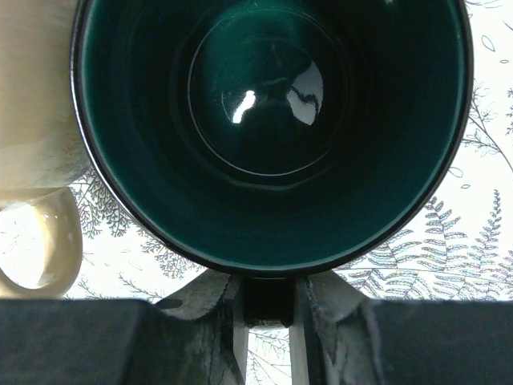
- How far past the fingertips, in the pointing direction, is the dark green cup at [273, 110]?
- 0.040 metres
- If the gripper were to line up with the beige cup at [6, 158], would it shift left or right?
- Left
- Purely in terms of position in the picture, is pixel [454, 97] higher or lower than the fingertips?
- Higher
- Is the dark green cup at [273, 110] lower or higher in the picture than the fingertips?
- Higher
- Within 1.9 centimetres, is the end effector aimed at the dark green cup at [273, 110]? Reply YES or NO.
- NO
